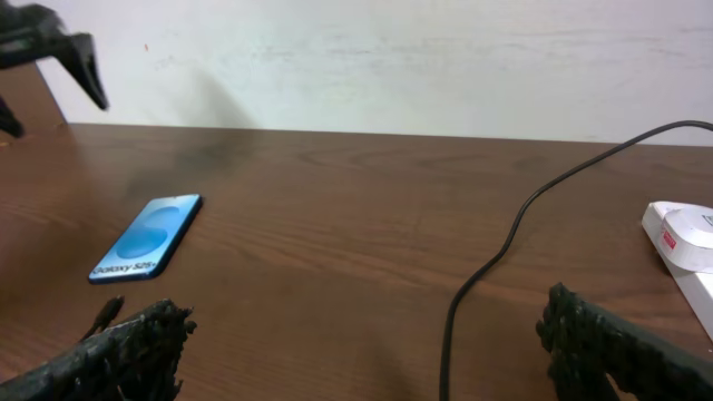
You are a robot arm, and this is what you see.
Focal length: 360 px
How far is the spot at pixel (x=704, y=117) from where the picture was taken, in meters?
Around 0.478 meters.
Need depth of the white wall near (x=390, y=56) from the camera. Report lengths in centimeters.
Around 56.5 centimeters.
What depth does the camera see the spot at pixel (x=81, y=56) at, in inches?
13.8 inches.
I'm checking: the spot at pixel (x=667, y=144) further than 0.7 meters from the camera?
no
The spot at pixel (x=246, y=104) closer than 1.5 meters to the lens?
yes
